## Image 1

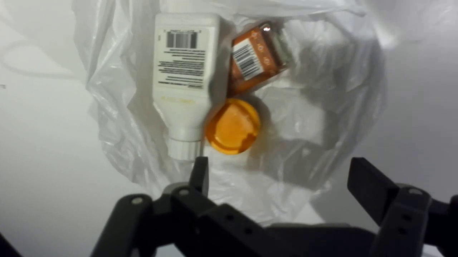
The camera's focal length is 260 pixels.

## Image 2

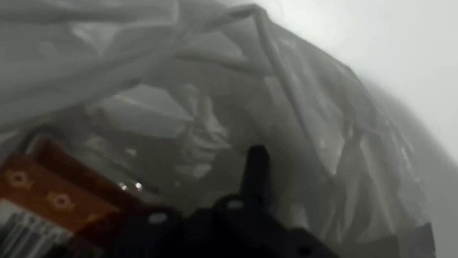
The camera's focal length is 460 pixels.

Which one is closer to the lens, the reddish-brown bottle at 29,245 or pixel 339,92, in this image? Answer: The reddish-brown bottle at 29,245
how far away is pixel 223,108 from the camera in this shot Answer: ~0.18 m
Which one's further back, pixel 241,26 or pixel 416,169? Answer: Pixel 416,169
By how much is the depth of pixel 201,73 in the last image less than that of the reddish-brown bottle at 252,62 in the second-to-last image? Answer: 0.05 m
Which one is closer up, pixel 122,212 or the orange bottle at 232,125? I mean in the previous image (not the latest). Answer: Pixel 122,212
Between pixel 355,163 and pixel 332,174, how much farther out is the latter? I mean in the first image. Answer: ~0.14 m
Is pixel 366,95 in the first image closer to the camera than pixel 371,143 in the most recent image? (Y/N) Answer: N
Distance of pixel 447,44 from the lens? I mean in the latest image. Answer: ~0.22 m
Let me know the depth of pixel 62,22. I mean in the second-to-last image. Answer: ~0.29 m
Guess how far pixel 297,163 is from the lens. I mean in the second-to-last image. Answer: ~0.29 m
